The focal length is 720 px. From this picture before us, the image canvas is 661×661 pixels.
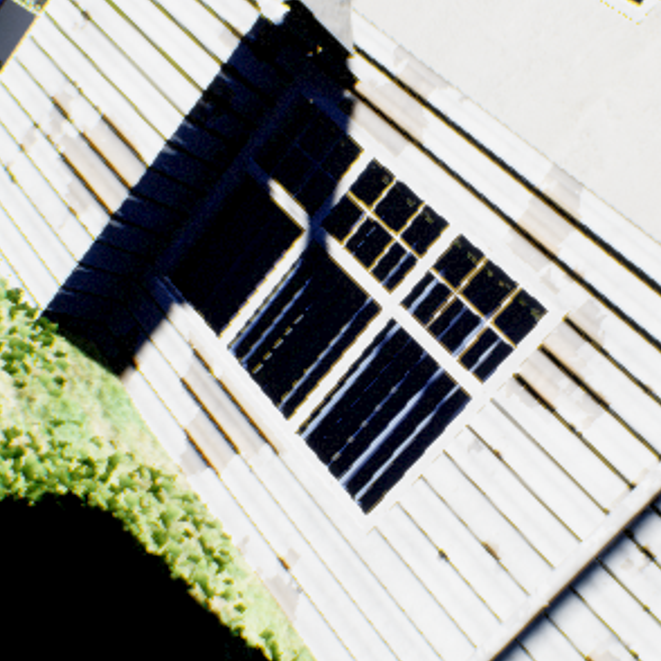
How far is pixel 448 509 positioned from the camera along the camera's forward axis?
454 cm

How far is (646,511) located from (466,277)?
6.47ft

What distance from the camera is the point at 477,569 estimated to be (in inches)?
172

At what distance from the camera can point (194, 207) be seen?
239 inches

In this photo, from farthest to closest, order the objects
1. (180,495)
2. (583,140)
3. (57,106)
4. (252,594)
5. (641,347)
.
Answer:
(57,106)
(180,495)
(252,594)
(583,140)
(641,347)

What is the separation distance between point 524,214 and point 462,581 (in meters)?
2.38

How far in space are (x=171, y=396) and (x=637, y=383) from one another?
354 cm

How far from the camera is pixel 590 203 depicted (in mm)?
4381

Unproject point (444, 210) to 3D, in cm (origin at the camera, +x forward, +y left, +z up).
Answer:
(489, -80, 82)

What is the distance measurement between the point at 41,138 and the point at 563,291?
4.40 metres

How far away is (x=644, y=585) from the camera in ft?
12.7

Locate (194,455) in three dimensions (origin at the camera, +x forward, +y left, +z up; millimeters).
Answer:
(5659, 1010, -967)

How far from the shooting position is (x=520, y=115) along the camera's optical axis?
4.72 m

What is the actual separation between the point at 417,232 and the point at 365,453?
1.69 metres

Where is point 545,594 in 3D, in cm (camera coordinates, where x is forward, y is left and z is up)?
(402, -126, -154)

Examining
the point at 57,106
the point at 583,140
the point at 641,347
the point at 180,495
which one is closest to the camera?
the point at 641,347

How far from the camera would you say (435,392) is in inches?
198

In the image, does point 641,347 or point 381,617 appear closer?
point 641,347

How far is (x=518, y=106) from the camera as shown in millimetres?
4736

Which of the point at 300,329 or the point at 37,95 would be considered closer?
the point at 300,329

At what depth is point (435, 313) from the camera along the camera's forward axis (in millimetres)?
5097

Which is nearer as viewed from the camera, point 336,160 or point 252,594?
point 252,594

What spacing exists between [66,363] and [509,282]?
3256 millimetres
